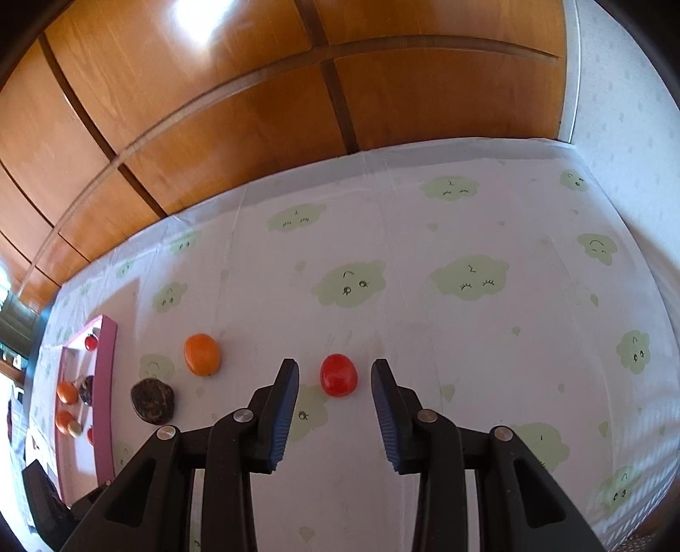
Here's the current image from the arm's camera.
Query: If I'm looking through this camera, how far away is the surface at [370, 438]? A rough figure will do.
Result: Depth: 6 inches.
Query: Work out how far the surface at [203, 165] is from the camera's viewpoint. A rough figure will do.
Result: Looks like 14 inches.
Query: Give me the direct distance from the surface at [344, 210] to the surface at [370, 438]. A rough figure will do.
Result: About 9 inches, straight-line.
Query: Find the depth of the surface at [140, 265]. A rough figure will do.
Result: About 14 inches.
